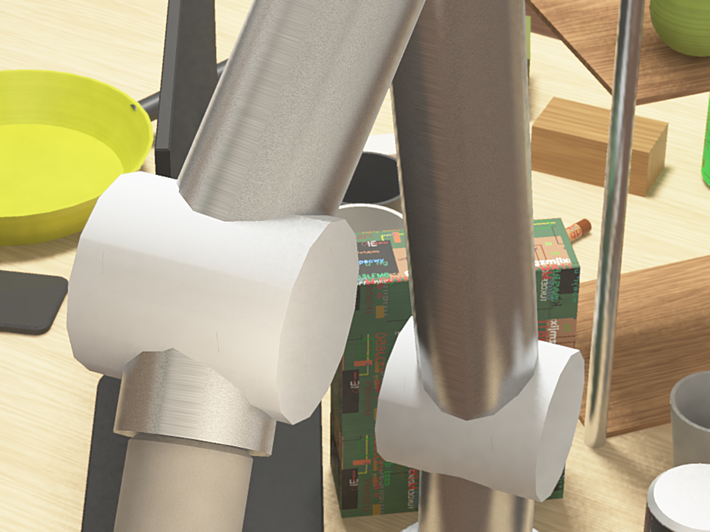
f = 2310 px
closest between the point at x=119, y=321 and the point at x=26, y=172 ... point at x=119, y=321
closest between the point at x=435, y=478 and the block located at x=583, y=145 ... point at x=435, y=478
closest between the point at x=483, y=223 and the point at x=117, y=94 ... point at x=483, y=223
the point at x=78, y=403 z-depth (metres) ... 1.74
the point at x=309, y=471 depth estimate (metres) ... 1.66
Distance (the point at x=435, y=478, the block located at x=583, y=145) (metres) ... 0.59
